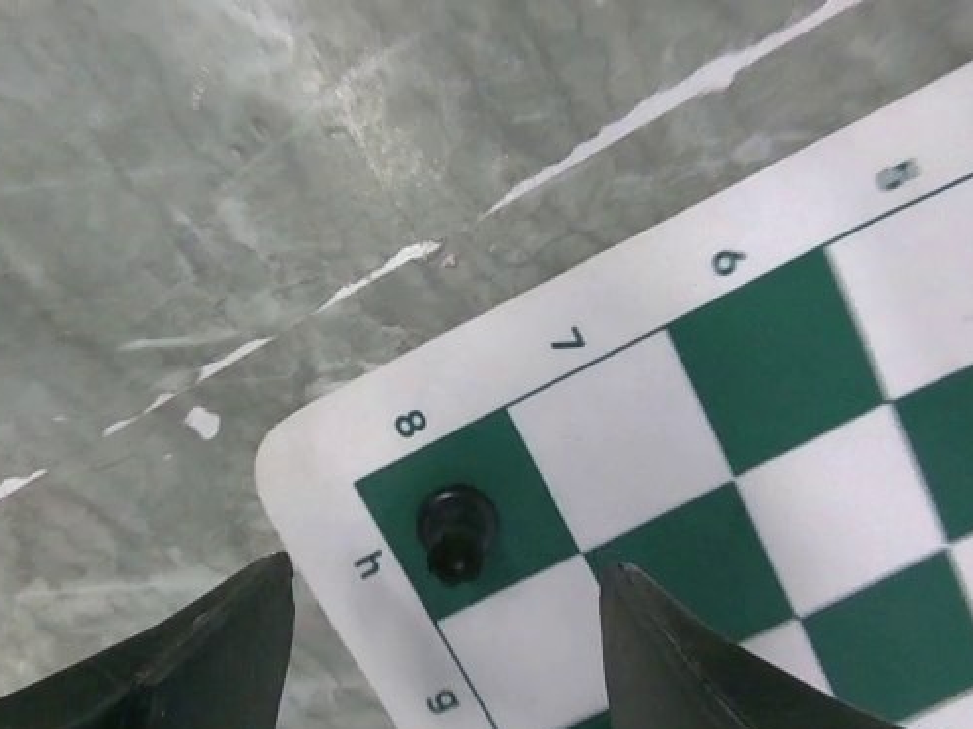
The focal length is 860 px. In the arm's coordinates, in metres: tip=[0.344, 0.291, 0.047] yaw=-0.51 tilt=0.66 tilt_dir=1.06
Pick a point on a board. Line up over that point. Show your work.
Board: pixel (899, 402)
Going straight down, the gripper lands at: (450, 521)
Offset right in the picture ≈ 0.097 m
Offset up in the picture ≈ 0.026 m
Picture right, in the arm's axes = (cos(yaw), sin(yaw)) = (cos(-0.51), sin(-0.51)) = (0.873, -0.488)
Picture up, in the arm's axes = (-sin(yaw), cos(yaw)) = (0.488, 0.873)
Move = offset right × picture right + offset up × picture up = 0.097 × (0.873, -0.488) + 0.026 × (0.488, 0.873) = (0.097, -0.025) m
Goal = tip + move = (0.344, 0.291) + (0.097, -0.025) = (0.441, 0.266) m
Length of the move = √(0.097² + (-0.025)²) = 0.100 m
Already lined up (within 0.02 m)? 0.100 ≥ 0.02, so no
